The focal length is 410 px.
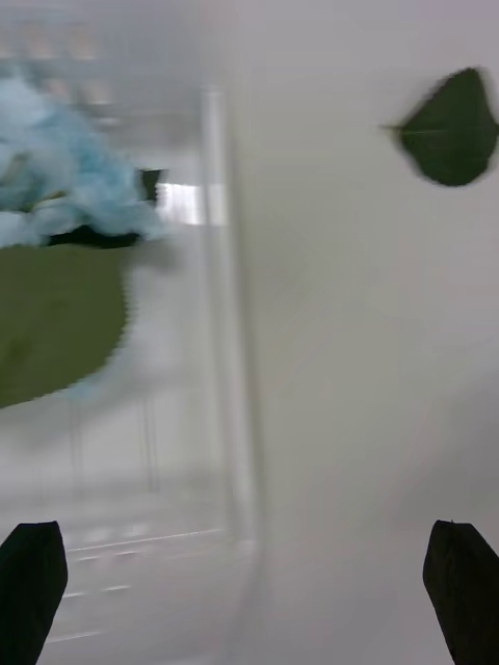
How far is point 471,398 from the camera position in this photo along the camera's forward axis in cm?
34.5

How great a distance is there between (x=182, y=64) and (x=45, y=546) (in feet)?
1.208

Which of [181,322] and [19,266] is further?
[181,322]

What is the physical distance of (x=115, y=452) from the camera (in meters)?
0.296

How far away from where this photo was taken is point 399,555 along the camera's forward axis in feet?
1.060

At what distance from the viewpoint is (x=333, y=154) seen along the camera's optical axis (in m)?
0.349

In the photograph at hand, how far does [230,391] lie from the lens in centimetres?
31.7

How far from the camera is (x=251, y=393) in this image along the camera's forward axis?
0.319 meters

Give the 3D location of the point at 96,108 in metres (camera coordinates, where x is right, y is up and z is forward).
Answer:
(-0.111, 0.166, 0.298)

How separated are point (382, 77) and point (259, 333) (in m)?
0.259

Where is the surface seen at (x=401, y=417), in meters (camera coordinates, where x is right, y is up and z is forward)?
(0.127, -0.070, 0.335)

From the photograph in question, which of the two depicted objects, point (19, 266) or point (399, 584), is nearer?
point (19, 266)

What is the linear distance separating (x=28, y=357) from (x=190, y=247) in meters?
0.148

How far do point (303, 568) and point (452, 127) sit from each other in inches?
14.96

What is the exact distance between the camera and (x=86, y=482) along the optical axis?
29.0 cm

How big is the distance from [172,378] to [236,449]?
0.073 meters

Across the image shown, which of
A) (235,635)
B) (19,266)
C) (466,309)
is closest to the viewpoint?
(19,266)

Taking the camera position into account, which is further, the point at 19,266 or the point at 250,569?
the point at 250,569

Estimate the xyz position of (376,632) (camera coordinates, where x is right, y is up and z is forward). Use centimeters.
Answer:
(10.1, -23.5, 31.5)

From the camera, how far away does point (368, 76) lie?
0.362 meters

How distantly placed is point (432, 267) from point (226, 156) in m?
0.200

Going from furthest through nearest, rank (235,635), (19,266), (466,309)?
(466,309) → (235,635) → (19,266)

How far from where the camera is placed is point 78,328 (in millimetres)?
239
